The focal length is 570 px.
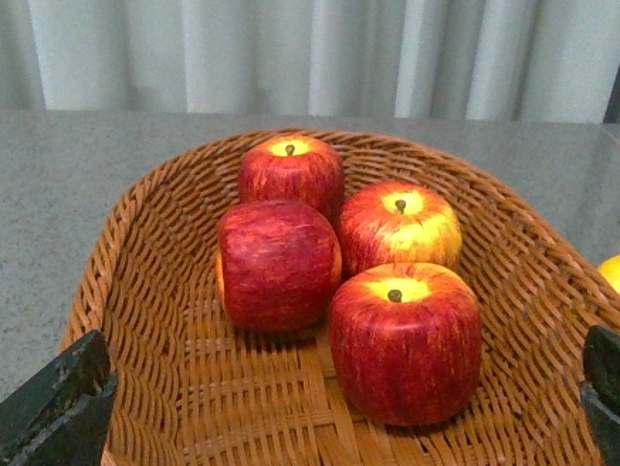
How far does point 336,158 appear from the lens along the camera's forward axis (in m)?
0.35

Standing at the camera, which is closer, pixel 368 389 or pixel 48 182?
pixel 368 389

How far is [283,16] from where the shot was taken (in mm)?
624

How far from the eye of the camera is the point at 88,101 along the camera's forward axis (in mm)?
638

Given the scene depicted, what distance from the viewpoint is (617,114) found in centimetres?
67.1

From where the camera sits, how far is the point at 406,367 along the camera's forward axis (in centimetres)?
23.3

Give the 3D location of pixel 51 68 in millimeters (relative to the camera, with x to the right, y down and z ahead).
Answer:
(-288, -183, 613)

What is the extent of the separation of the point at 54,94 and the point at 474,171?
490 millimetres

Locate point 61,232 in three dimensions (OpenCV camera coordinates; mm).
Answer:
(-185, 0, 412)

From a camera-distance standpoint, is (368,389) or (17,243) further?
(17,243)

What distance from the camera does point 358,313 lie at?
24.6 cm

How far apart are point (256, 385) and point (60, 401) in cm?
20.5

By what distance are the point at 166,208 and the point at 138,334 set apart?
10.7cm

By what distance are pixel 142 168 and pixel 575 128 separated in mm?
472

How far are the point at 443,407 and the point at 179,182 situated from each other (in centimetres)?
21.5

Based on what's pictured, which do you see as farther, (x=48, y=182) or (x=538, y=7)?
(x=538, y=7)

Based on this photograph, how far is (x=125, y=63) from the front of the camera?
64.3cm

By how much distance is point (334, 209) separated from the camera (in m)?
0.35

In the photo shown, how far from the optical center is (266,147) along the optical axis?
1.188 feet

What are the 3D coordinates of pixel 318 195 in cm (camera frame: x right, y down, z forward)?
(0.5, -2.3, 34.0)

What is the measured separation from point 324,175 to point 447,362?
14.7 cm

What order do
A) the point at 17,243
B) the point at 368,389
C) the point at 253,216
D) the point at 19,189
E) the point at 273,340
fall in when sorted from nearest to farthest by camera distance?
the point at 368,389 → the point at 253,216 → the point at 273,340 → the point at 17,243 → the point at 19,189

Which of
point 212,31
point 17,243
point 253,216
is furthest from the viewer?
point 212,31
